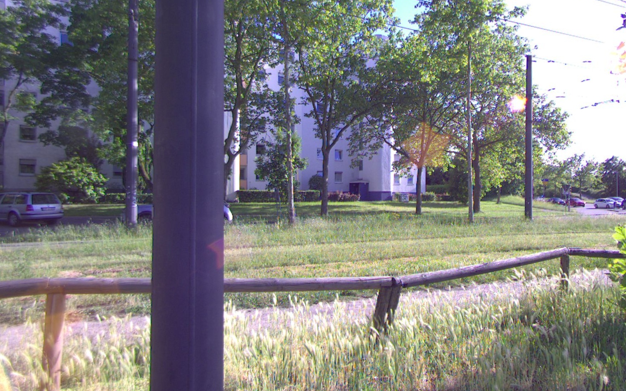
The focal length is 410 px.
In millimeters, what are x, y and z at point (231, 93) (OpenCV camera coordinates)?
(-5052, -6149, 26154)

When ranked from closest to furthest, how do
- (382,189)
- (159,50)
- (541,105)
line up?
(159,50)
(541,105)
(382,189)

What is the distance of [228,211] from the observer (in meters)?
17.0

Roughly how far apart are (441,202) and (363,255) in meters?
38.2

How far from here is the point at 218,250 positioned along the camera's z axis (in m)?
9.45

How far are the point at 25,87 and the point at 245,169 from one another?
805 inches

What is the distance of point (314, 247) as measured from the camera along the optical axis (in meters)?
9.32

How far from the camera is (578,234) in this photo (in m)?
12.8

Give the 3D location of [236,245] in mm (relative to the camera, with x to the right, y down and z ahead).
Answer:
(-1857, 1195, 10349)

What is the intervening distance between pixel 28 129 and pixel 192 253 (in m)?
41.7

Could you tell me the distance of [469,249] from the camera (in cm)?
931

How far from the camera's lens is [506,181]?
63.9 metres

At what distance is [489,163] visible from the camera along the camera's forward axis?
34.7 meters

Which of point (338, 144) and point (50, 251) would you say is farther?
point (338, 144)

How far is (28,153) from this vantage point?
3721cm

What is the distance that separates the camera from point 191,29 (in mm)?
1898

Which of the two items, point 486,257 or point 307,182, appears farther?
point 307,182

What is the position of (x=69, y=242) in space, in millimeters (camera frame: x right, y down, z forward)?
(-5563, 1040, 9998)

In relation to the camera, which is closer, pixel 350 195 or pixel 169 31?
pixel 169 31

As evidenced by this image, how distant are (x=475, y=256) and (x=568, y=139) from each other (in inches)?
1105

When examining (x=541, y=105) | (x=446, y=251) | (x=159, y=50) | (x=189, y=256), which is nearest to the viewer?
(x=159, y=50)

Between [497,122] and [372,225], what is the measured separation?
20.4m

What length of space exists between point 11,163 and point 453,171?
4359 centimetres
